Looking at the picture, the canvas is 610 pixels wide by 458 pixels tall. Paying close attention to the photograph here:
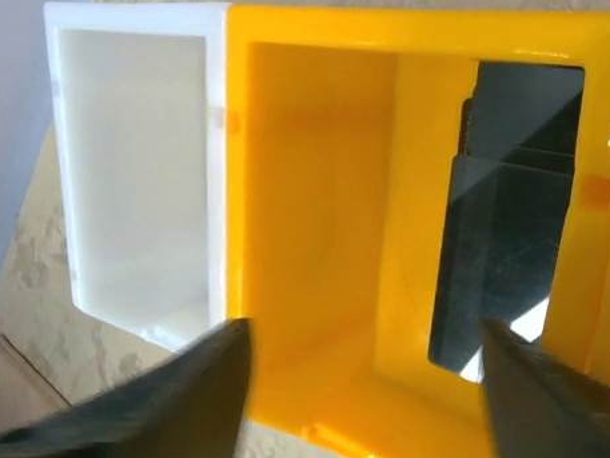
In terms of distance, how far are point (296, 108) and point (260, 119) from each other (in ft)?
0.054

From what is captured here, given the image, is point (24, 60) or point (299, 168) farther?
point (24, 60)

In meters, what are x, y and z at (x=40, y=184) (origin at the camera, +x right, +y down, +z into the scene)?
(-0.211, -0.035, 0.493)

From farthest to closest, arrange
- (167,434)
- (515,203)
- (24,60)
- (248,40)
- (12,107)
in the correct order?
1. (12,107)
2. (24,60)
3. (515,203)
4. (248,40)
5. (167,434)

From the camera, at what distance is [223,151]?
0.189 meters

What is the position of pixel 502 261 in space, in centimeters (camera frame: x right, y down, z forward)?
(7.2, 1.2, 20.5)

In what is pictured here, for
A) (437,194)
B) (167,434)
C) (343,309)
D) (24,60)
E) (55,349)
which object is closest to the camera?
(167,434)

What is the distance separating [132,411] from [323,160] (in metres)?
0.142

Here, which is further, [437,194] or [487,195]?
[437,194]

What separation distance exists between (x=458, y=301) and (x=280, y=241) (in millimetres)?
73

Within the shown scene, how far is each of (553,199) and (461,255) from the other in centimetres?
4.3

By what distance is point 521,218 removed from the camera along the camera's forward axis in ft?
0.644

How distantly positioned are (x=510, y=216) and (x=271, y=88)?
0.306ft

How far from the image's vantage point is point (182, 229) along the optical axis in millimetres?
318

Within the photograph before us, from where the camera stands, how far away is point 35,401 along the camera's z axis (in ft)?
1.892

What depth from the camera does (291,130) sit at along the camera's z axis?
198 millimetres

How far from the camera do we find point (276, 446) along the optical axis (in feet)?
1.113

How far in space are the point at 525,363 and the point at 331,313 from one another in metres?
0.142

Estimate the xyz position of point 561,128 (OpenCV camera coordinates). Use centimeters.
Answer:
(8.3, -3.2, 17.9)

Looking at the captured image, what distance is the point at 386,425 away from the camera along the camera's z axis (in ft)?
0.764

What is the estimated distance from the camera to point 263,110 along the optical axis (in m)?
0.186

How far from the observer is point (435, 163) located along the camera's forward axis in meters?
0.224
